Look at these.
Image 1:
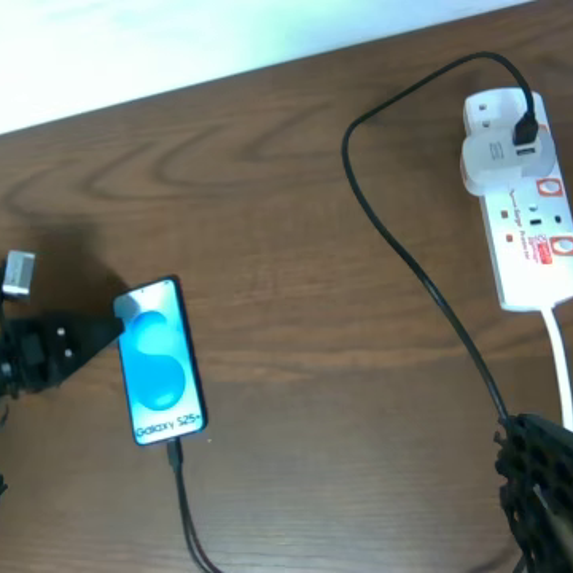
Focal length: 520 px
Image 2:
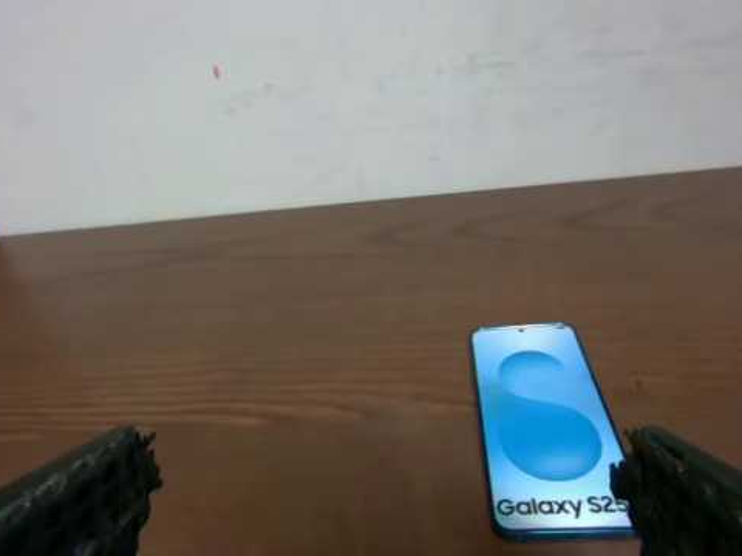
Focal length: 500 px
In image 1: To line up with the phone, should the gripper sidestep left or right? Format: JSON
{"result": "left"}
